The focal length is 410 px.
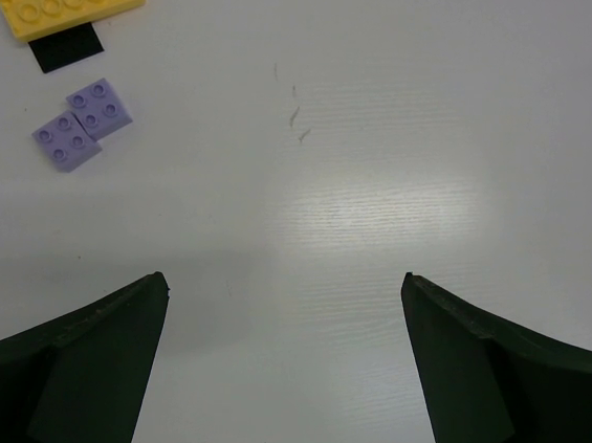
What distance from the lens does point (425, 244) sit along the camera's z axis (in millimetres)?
357

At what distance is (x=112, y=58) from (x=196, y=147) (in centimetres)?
9.3

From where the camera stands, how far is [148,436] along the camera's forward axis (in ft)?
1.058

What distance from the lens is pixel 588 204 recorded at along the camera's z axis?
1.247 ft

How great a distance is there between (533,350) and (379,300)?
279 millimetres

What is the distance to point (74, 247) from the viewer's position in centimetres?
31.6

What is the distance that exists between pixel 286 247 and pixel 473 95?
21.4 cm

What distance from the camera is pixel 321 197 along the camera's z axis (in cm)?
34.4

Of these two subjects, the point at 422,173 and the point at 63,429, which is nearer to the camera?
the point at 63,429

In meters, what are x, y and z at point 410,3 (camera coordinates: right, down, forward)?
(0.099, -0.188, 0.356)

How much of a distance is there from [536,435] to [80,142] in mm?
321

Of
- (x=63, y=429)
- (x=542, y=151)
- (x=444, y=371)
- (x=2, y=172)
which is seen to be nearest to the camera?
(x=63, y=429)

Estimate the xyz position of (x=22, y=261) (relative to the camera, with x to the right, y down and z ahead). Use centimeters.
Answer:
(-20.7, 3.0, 31.1)

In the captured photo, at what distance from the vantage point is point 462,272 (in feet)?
1.187

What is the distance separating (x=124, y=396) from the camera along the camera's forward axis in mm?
113

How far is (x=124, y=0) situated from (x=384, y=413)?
39.3 centimetres

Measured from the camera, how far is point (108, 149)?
320mm

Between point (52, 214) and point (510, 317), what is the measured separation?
397 millimetres

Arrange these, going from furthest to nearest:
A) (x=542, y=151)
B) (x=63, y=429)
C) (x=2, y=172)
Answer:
1. (x=542, y=151)
2. (x=2, y=172)
3. (x=63, y=429)

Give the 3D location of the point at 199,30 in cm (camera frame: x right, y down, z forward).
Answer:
(-7.7, -15.2, 33.1)

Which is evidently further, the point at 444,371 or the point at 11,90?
the point at 11,90

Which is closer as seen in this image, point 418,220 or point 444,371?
point 444,371

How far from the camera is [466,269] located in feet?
1.188
